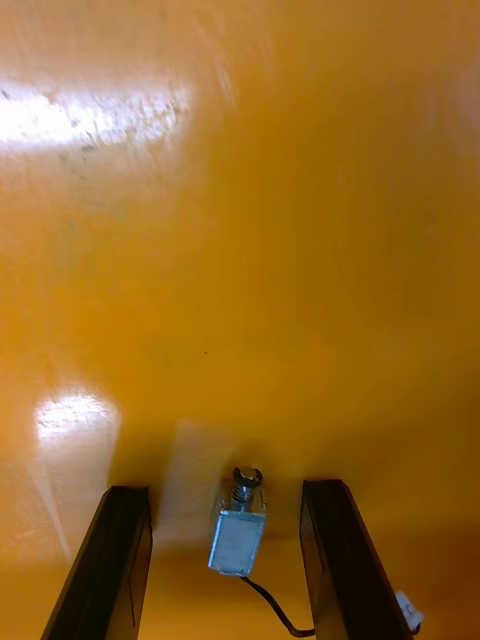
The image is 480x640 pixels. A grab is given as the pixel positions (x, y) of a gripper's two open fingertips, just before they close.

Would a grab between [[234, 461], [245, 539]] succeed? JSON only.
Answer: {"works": false, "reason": "finger_hits_object"}

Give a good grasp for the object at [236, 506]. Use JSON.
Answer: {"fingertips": [[167, 505], [302, 522]]}

